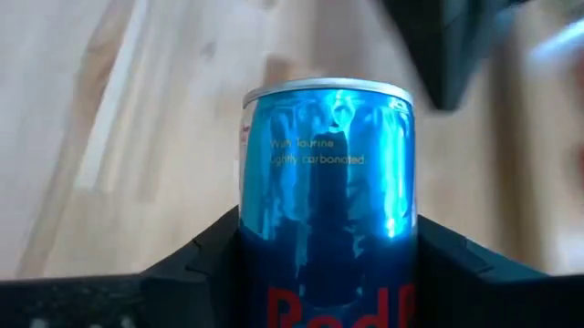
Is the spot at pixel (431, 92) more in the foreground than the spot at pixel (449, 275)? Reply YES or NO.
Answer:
NO.
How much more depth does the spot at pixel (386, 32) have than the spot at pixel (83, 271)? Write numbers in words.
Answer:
Eleven centimetres.
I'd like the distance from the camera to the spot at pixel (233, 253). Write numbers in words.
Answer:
Seven centimetres.
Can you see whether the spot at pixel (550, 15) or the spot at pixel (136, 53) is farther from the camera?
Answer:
The spot at pixel (550, 15).
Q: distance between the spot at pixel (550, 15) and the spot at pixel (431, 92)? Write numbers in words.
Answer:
Twenty-three centimetres.
